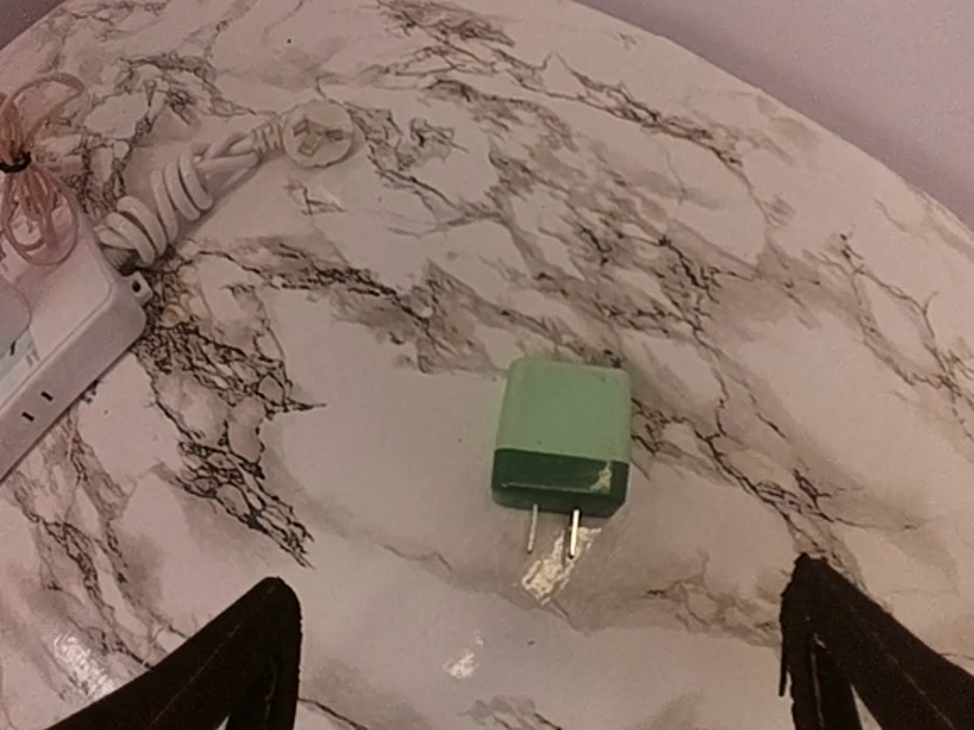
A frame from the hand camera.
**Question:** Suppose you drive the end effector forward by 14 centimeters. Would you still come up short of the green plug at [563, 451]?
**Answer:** Nope

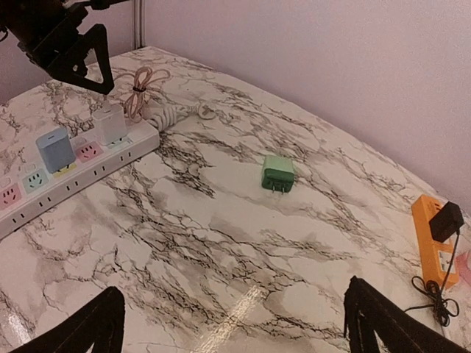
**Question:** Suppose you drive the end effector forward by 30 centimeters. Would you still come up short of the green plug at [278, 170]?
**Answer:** Nope

